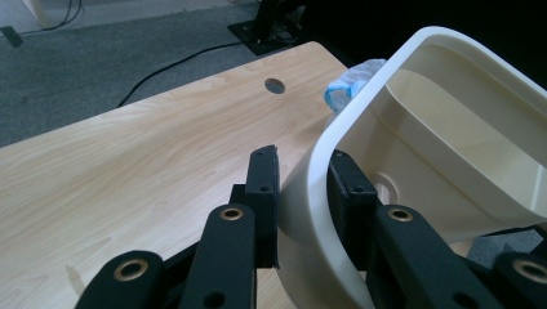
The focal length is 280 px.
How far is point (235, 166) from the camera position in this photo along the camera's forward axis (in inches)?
19.03

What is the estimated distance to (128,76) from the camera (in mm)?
1346

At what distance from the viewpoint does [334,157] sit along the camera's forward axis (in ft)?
0.316

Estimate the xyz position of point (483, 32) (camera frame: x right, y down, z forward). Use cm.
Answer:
(81.3, -47.4, 107.6)

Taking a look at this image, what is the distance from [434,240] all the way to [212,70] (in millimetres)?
1605

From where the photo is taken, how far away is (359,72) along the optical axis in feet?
1.714

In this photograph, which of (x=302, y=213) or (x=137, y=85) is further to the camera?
(x=137, y=85)

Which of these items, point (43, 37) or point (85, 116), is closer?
point (85, 116)

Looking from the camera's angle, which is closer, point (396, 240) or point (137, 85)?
point (396, 240)

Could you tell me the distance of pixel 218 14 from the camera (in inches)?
73.05

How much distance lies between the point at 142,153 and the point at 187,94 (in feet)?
0.511

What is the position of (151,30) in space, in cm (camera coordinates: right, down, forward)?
(-68.7, -70.4, 157.1)

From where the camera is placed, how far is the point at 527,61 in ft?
3.358

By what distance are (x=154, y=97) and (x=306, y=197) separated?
50.0 centimetres

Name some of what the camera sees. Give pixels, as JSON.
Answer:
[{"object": "cream ring", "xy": [310, 213]}]

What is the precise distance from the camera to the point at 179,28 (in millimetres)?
1656

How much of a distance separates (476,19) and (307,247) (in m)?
1.373

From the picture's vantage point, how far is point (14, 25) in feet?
4.271
